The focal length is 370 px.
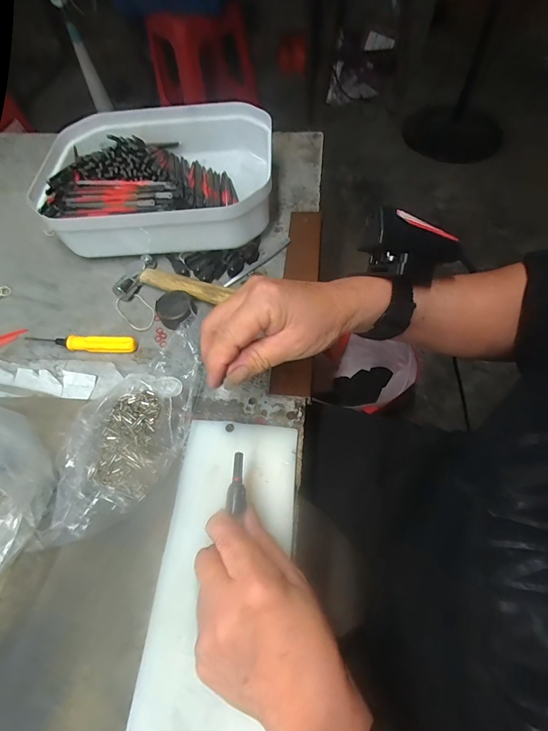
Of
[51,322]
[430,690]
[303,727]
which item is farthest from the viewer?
[51,322]

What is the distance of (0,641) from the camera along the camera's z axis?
10.13 inches

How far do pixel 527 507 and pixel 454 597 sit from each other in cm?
7.4

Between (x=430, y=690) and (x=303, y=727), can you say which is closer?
(x=303, y=727)

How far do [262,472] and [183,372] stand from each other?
127 millimetres

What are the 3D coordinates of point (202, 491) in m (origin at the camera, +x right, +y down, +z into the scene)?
(-0.057, 0.101, 0.294)

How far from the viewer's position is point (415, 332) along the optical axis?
293mm

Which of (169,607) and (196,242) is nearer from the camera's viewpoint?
(169,607)

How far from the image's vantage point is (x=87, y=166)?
1.438 feet

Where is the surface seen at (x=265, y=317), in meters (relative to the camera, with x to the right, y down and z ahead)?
(-0.005, -0.030, 0.232)

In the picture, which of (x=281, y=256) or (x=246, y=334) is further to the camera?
(x=281, y=256)

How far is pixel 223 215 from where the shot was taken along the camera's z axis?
1.260 ft

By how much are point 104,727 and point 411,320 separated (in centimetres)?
34.2

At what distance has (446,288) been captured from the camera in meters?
0.290

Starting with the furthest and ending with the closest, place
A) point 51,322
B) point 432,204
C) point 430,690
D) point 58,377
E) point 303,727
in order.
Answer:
point 432,204 → point 51,322 → point 58,377 → point 430,690 → point 303,727

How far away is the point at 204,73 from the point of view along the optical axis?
147.6cm

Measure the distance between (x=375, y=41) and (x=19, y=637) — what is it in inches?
104.40

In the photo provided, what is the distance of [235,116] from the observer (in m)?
0.487

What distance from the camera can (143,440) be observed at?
0.320 metres

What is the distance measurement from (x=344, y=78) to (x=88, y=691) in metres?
2.539

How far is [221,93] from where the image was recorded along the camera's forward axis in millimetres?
1573

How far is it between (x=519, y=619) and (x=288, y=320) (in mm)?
195

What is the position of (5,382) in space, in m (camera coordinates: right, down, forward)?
(-0.269, 0.017, 0.368)
